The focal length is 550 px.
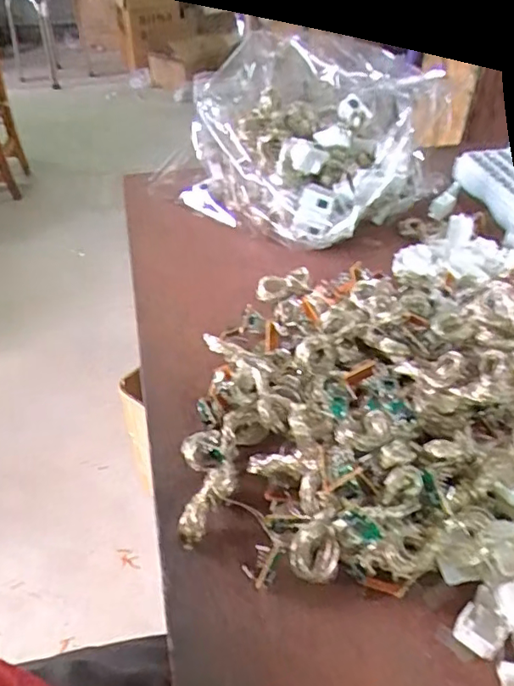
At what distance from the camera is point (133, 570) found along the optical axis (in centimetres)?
101.8

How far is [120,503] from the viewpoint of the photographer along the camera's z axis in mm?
1105

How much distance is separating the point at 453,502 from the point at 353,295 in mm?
155

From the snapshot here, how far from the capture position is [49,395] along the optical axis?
129.6cm

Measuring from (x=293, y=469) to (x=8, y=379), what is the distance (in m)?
1.22

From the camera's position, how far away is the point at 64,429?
124.8cm

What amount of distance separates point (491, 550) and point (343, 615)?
0.248ft

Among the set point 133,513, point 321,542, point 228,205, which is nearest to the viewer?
point 321,542

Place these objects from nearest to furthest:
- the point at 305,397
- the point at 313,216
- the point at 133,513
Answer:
the point at 305,397
the point at 313,216
the point at 133,513

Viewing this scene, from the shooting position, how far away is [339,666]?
0.24 meters

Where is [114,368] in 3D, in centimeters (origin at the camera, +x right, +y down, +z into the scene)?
(-35.1, 6.3, 133.8)

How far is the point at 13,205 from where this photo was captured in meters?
2.13

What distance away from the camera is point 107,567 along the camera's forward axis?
1021mm

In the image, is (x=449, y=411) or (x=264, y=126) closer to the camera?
(x=449, y=411)

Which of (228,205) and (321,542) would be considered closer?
(321,542)

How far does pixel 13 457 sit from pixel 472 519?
45.62 inches

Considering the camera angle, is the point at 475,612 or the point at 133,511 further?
the point at 133,511

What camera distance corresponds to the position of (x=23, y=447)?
1228mm

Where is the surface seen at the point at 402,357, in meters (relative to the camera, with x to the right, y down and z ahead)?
(0.092, 0.009, 0.345)

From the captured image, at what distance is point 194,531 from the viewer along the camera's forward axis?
0.27 m

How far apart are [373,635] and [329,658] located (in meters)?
0.02

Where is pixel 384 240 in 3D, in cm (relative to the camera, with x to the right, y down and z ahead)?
(11.6, -9.3, 49.8)

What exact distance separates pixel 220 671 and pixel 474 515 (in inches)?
5.40
